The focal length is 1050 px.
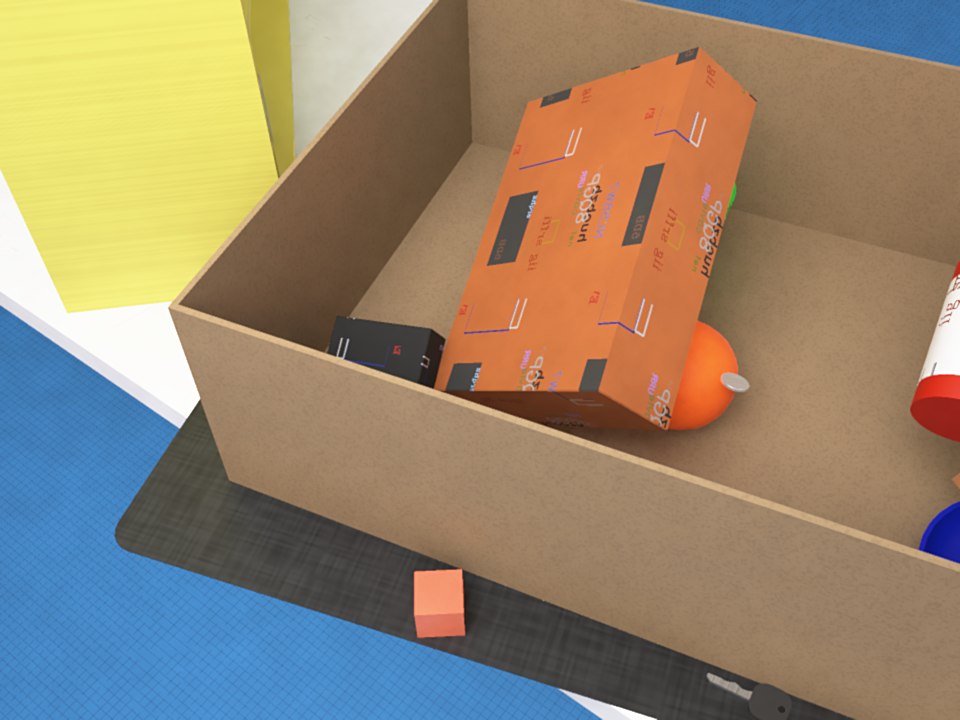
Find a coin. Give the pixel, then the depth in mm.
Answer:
(734, 382), 674 mm

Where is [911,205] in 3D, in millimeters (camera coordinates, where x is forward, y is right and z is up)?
(806, 331, 118)

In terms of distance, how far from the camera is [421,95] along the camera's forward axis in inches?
31.94

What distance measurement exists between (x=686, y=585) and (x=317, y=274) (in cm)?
33.4

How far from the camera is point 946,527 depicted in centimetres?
65.0

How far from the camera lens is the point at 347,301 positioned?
0.797m

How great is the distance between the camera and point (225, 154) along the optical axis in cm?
73.0

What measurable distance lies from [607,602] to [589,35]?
0.441 metres

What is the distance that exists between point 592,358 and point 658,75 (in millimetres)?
194

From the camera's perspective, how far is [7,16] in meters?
0.633

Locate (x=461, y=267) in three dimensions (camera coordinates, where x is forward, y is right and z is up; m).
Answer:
(0.840, -0.015, 0.074)

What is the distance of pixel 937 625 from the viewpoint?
503mm

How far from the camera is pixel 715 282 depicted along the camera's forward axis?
0.823m

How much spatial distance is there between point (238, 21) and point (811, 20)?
229.5 cm

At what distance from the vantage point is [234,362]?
1.965 feet

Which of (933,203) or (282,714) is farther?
(282,714)

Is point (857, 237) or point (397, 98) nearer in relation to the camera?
point (397, 98)

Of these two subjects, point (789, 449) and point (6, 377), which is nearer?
point (789, 449)

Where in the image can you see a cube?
(439,603)
